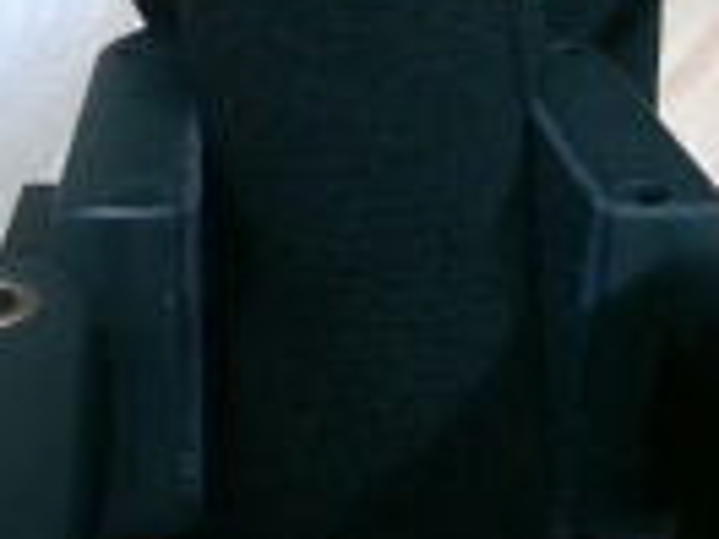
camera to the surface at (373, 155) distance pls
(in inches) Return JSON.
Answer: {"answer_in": 3.5}
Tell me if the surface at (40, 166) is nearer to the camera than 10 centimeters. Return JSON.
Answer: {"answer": false}
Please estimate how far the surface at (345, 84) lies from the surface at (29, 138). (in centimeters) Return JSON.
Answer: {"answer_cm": 17.4}
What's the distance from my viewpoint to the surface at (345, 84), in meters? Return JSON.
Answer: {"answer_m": 0.088}
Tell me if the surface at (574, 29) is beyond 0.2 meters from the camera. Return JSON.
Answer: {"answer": false}
